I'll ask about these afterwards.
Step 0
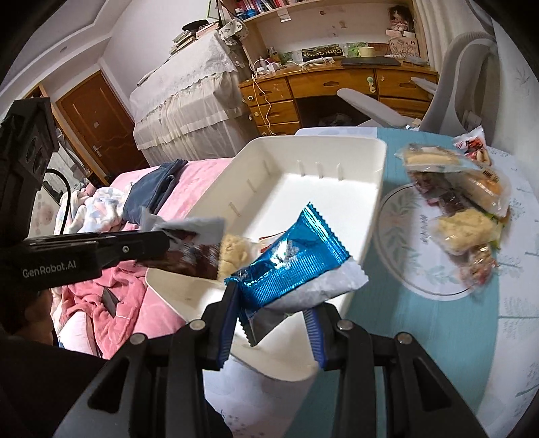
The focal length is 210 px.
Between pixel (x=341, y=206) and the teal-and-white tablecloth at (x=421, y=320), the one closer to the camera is the teal-and-white tablecloth at (x=421, y=320).
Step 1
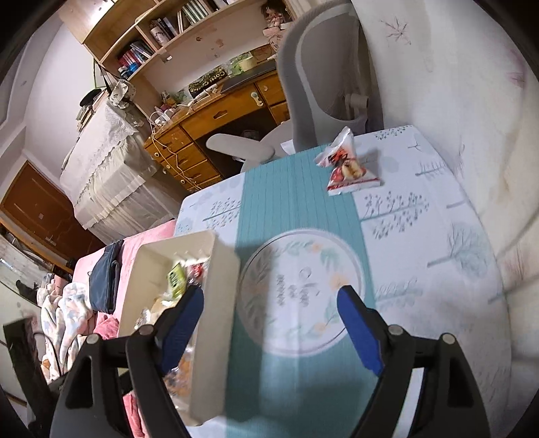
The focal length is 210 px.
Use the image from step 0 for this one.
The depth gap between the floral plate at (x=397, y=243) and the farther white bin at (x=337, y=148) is 2.2 inches.
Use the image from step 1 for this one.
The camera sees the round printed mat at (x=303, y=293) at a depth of 11.4 inches.
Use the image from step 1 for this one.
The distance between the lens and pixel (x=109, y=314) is 27.8 inches.
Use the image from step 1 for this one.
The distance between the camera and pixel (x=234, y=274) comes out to 13.2 inches.
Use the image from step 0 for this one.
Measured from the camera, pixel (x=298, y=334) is 8.7 inches away.
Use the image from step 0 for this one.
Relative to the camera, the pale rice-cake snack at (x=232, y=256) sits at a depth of 11.7 inches.
